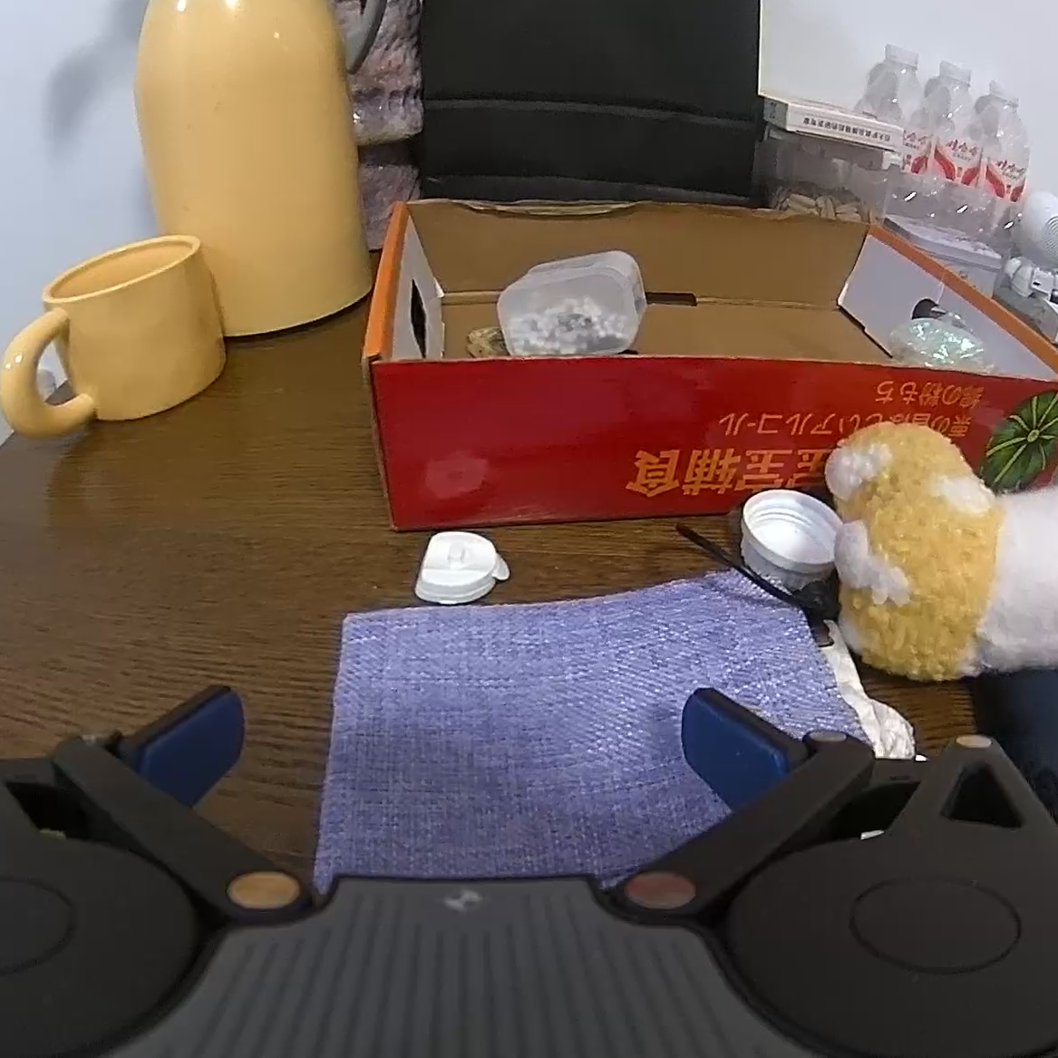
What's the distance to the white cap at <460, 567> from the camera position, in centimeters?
22.4 cm.
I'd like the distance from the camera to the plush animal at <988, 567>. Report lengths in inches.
The depth is 5.7 in.
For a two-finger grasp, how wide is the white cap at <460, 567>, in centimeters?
3.0 cm, roughly.
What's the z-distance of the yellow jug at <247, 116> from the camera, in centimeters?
Around 31.6 cm.
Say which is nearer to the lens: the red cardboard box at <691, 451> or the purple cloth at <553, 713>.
The closer one is the purple cloth.
